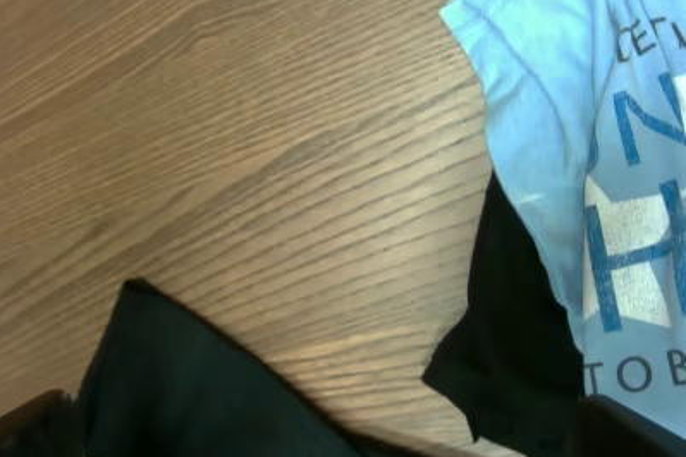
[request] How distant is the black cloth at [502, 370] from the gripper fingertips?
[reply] 217 millimeters.
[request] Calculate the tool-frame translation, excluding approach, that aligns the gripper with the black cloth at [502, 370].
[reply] Right by 91 millimeters; down by 118 millimeters.
